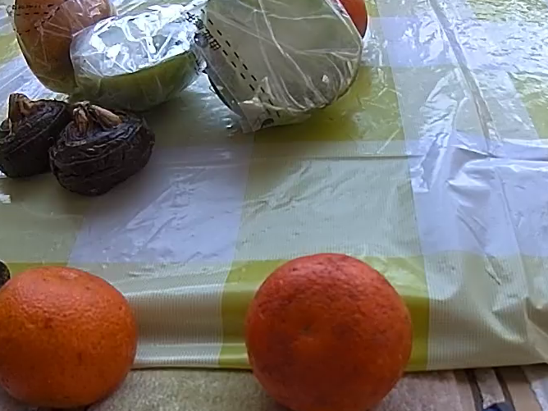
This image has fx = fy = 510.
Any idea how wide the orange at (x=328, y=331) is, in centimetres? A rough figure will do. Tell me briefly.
From the image, the width of the orange at (x=328, y=331) is estimated at 4 centimetres.

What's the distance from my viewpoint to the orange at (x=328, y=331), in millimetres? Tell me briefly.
Seen from the camera, the orange at (x=328, y=331) lies at a depth of 104 millimetres.

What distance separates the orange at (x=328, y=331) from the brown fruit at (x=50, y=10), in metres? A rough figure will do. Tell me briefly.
distance from the orange at (x=328, y=331) to the brown fruit at (x=50, y=10) is roughly 0.19 metres

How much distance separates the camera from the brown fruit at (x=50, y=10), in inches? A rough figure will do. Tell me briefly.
The brown fruit at (x=50, y=10) has a depth from the camera of 8 inches.

